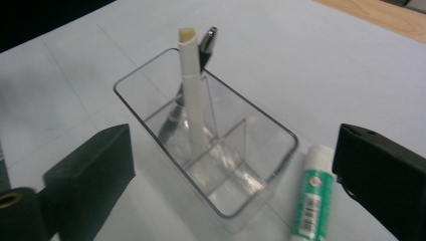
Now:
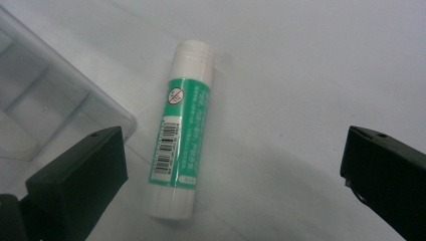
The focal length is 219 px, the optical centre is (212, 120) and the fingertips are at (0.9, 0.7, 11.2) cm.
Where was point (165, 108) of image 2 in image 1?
[306, 187]
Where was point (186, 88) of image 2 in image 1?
[322, 177]
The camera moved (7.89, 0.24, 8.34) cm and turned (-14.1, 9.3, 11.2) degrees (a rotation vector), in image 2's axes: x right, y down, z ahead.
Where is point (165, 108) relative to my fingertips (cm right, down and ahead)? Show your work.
Match in image 1: (306, 187)
Lens distortion: small
Corrected for the turn = (306, 187) rotated by (14.1, -9.3, -11.2) degrees = (269, 115)
Disparity in x = 269 − 165 = 104 px
Pixels from centre = 269 − 212 = 57 px
Depth = (focal length × move right − pixels from centre × move ahead) ÷ disparity = (219 × 7.89 − 57 × 8.34) ÷ 104 = (1727.91 − 475.38) ÷ 104 = 1252.53 ÷ 104 = 12.0 cm
Right of the camera = (x − centre x) × depth ÷ focal length = (165 − 212) × 12.0 ÷ 219 = -2.6 cm
Down from the camera = (y − centre y) × depth ÷ focal length = (108 − 120) × 12.0 ÷ 219 = -0.7 cm
From the fingertips = (right, down, depth) − fingertips = (-2.6, -0.7, 12.0) − (0.9, 0.7, 11.2) = (-3.5, -1.4, 0.8) cm
Between the fingers? maybe
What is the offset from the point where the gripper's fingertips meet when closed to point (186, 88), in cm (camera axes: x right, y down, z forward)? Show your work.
Match in image 1: (322, 177)
Lens distortion: small
Corrected for the turn = (322, 177) rotated by (14.1, -9.3, -11.2) degrees = (282, 103)
Disparity in x = 282 − 186 = 96 px
Pixels from centre = 282 − 212 = 70 px
Depth = (focal length × move right − pixels from centre × move ahead) ÷ disparity = (219 × 7.89 − 70 × 8.34) ÷ 96 = (1727.91 − 583.8) ÷ 96 = 1144.11 ÷ 96 = 11.9 cm
Right of the camera = (x − centre x) × depth ÷ focal length = (186 − 212) × 11.9 ÷ 219 = -1.4 cm
Down from the camera = (y − centre y) × depth ÷ focal length = (88 − 120) × 11.9 ÷ 219 = -1.7 cm
From the fingertips = (right, down, depth) − fingertips = (-1.4, -1.7, 11.9) − (0.9, 0.7, 11.2) = (-2.3, -2.4, 0.7) cm
Between the fingers? no
